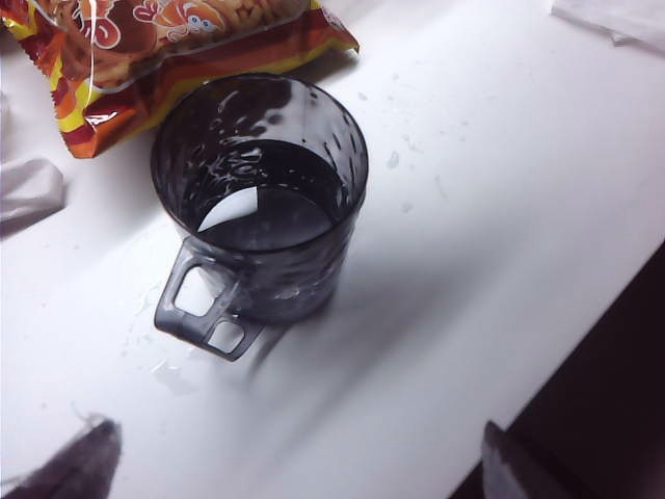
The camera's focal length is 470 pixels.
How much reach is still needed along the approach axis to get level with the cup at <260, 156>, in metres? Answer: 0.146 m in the pointing direction.
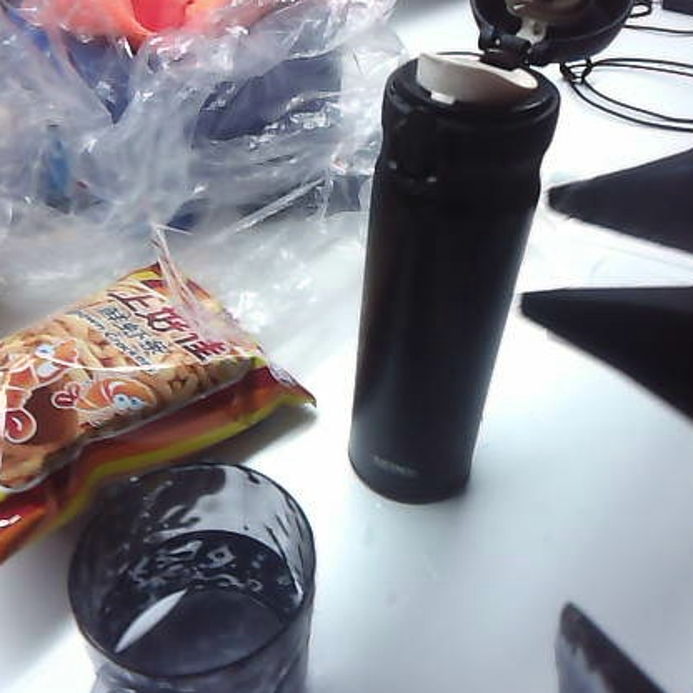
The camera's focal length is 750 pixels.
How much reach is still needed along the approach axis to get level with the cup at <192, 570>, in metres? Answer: 0.144 m in the pointing direction.
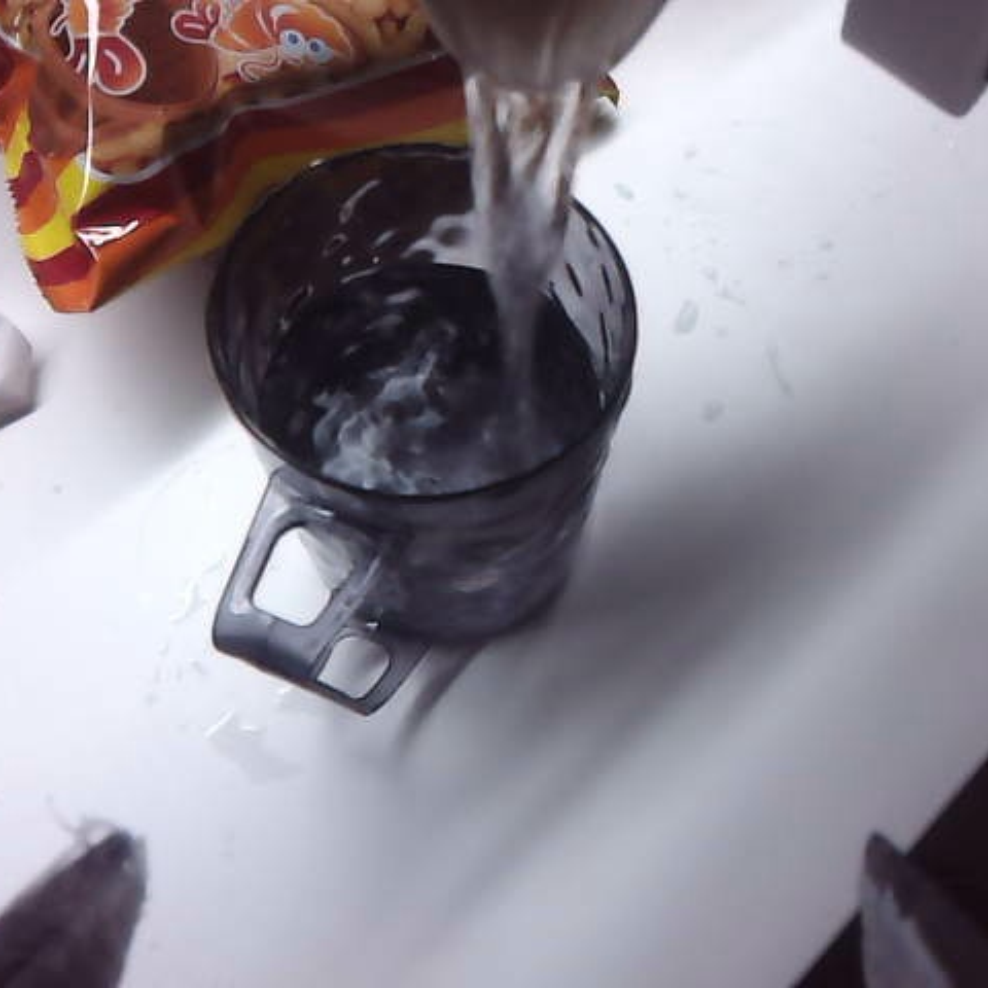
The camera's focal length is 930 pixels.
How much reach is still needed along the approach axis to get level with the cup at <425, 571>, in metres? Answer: 0.087 m in the pointing direction.
